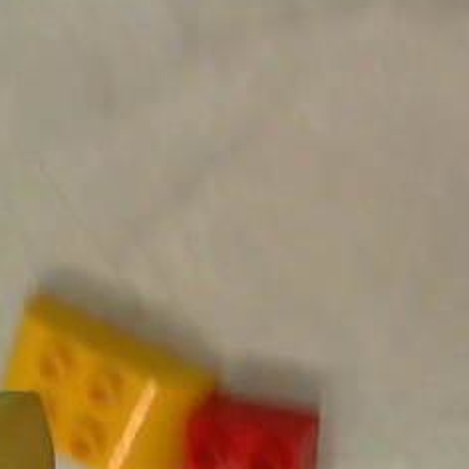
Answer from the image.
Question: Which of the red lego near (247, 452) or the yellow lego near (118, 394) would a right-to-left scan of the image pass over second?
Answer: the yellow lego

Question: If the red lego near (247, 452) stays put and the yellow lego near (118, 394) is nudged sideways toward it, is the yellow lego near (118, 394) nudged left or right?
Answer: right

